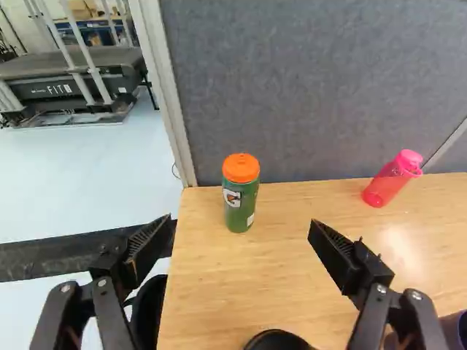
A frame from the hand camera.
The real width of the green bottle at pixel (x=241, y=197) is roughly 2.7 inches.
The grey partition at pixel (x=306, y=87) appears at a camera distance of 15.2 inches.
The depth of the green bottle at pixel (x=241, y=197) is 13.1 inches.
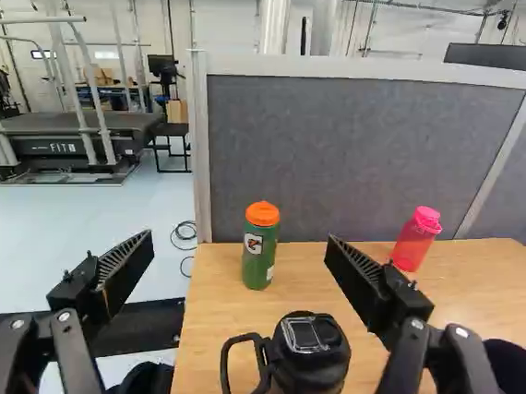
The pink bottle at pixel (x=418, y=238) appears at a camera distance of 20.7 inches.
The depth of the tabletop at pixel (x=211, y=346) is 15.8 inches.
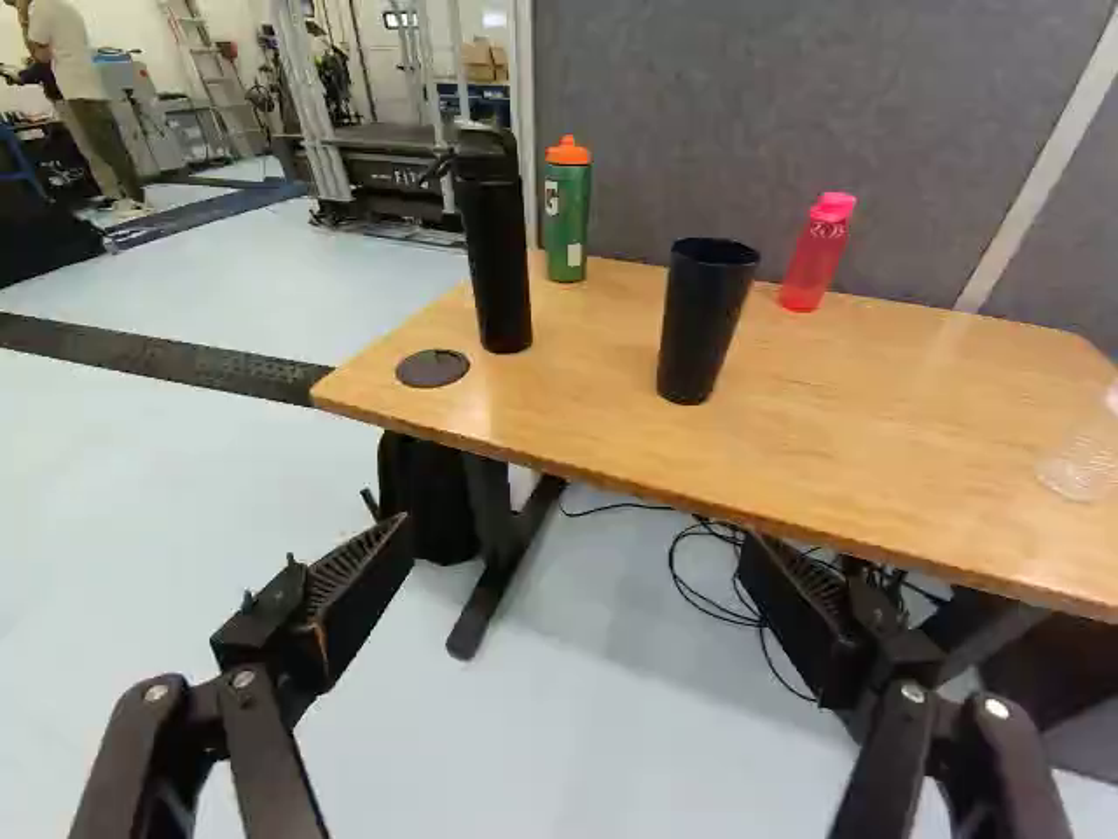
The table at pixel (x=910, y=376) appears at a camera distance of 21.6 inches.
The depth of the green bottle at pixel (x=568, y=226) is 27.3 inches.
